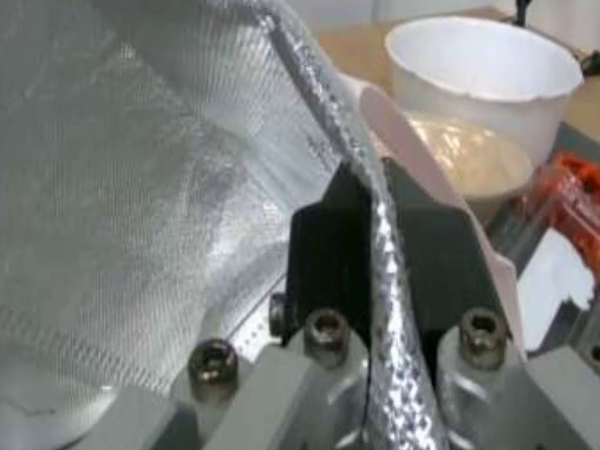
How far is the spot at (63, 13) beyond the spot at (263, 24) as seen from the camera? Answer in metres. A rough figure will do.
0.03m

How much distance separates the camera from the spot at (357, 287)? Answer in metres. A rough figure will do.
0.11m

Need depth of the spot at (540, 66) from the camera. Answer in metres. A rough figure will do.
0.67m

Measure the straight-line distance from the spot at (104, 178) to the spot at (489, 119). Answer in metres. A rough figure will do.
0.44m

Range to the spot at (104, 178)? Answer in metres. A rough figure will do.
0.18m

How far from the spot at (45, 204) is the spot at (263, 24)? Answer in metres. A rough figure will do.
0.09m

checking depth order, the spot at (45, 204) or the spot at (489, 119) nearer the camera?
the spot at (45, 204)

